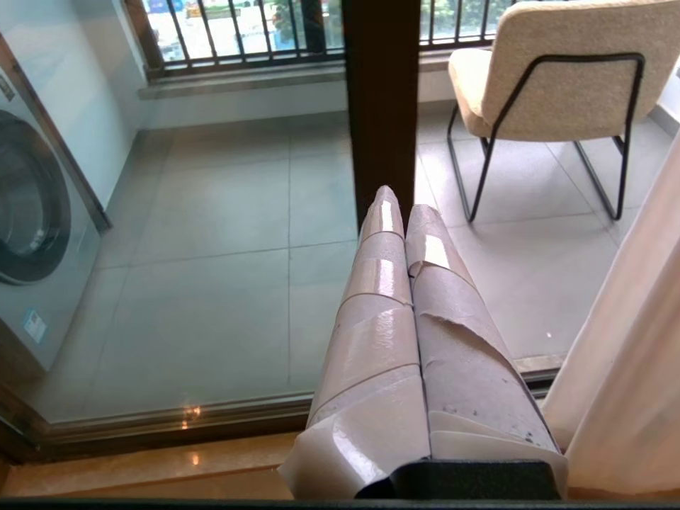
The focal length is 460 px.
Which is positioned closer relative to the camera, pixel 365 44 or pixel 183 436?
pixel 365 44

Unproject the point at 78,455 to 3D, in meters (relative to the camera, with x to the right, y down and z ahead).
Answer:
(-0.652, 0.500, 1.163)

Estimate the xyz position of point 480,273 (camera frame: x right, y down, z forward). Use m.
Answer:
(0.475, 0.066, 1.537)

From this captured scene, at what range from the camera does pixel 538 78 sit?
1.306m

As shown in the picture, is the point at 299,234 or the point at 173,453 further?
the point at 173,453

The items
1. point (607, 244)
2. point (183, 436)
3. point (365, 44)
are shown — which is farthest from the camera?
point (607, 244)

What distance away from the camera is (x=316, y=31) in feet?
1.743

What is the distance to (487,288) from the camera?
1.493 m

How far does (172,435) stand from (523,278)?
1.152 meters

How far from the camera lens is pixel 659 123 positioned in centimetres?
207.3

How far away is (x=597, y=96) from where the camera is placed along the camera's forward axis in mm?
1345

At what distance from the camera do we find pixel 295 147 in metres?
0.633

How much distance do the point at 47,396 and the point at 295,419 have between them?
55.6cm

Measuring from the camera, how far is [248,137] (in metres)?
0.621

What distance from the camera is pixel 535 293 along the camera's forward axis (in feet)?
4.809

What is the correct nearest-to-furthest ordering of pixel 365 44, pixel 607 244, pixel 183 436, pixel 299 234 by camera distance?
pixel 365 44, pixel 299 234, pixel 183 436, pixel 607 244

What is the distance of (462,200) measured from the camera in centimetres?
180.1

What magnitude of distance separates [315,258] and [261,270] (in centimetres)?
10.4

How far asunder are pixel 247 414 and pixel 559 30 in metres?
1.277

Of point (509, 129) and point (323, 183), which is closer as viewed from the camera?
point (323, 183)

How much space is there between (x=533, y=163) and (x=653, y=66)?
684 millimetres

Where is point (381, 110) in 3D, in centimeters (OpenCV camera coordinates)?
(5.2, -18.0, 57.9)

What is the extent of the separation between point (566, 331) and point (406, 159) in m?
1.004
